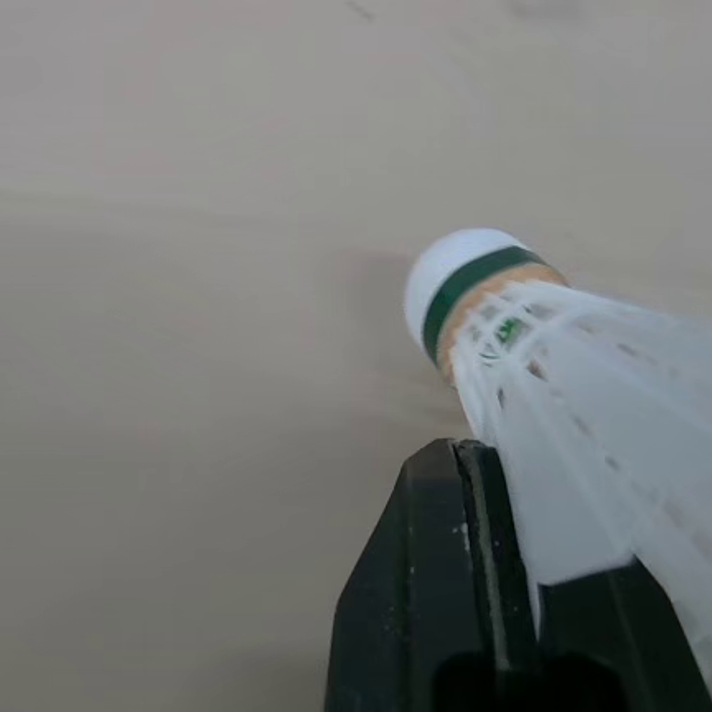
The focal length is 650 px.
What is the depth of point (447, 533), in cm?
6.5
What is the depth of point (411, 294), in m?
0.123
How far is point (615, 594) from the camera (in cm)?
6.1
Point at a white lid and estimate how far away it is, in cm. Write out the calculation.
Pixel: (465, 246)
Opposite edges: (406, 315), (495, 231)
Span in pixels = sqrt((495 - 406)^2 + (315 - 231)^2) = 122 px
Real span ≈ 2.3 cm
Distance from the camera = focal length * real span / span in pixels = 650 * 2.3 / 122 = 12.3 cm
